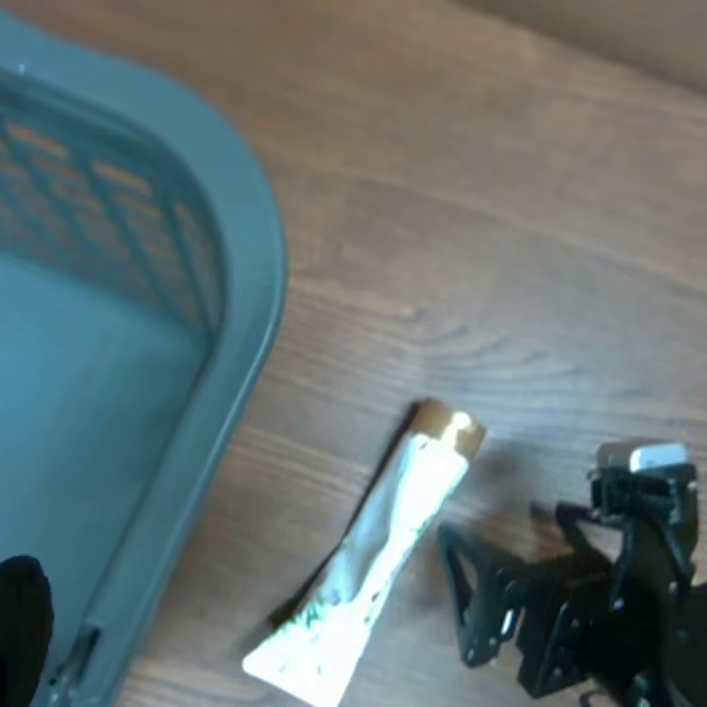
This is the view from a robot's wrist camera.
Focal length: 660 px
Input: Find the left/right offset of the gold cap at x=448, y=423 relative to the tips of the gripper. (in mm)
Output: 39 mm right
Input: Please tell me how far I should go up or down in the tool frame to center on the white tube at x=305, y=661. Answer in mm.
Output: 276 mm down
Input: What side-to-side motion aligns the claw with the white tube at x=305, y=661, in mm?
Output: 51 mm left
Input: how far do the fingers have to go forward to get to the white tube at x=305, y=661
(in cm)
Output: 21.5 cm
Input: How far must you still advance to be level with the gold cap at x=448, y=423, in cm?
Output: 29.4 cm
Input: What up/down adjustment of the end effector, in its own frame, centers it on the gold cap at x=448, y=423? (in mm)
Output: 149 mm down
